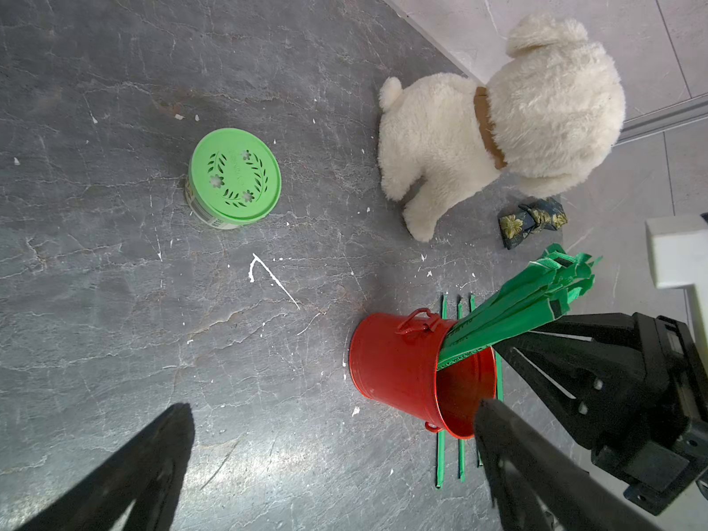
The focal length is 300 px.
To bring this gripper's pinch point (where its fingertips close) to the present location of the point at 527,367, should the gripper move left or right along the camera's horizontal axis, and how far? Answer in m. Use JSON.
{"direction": "right", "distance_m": 0.128}

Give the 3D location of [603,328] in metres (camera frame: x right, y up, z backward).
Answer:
(0.172, -0.040, -0.220)

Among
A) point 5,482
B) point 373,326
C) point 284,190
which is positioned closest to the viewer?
point 5,482

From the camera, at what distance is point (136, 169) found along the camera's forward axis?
0.705ft

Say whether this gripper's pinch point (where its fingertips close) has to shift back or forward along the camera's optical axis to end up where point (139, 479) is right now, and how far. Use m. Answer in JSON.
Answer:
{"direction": "back", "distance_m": 0.026}

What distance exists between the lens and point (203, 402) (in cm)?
23.7

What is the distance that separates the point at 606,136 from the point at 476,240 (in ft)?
0.809

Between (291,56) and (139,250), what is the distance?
0.786 feet

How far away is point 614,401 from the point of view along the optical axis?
0.621 feet

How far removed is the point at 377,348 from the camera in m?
0.300

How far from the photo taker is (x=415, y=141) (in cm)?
33.1

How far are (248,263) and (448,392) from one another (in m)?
0.233

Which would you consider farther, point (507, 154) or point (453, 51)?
point (453, 51)

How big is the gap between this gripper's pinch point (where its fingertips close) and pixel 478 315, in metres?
0.162

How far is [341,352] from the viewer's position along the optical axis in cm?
32.4

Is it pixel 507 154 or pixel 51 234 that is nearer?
pixel 51 234

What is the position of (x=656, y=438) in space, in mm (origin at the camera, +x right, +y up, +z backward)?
(161, -87, -173)

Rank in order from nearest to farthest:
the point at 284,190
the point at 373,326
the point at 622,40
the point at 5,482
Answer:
the point at 5,482, the point at 284,190, the point at 373,326, the point at 622,40

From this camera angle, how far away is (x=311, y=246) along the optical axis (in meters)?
0.309

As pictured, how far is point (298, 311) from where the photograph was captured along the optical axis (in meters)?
0.294

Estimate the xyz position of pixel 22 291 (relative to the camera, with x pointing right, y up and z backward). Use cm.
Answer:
(-21.1, -1.6, -17.5)

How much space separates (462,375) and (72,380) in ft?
1.061

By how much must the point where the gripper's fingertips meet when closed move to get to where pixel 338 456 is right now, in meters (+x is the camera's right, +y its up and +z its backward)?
(-0.011, -0.137, -0.216)

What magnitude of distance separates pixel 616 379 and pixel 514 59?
269mm

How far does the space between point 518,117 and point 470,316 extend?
7.24 inches

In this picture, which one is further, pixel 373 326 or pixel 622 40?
pixel 622 40

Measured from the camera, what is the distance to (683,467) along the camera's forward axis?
0.167m
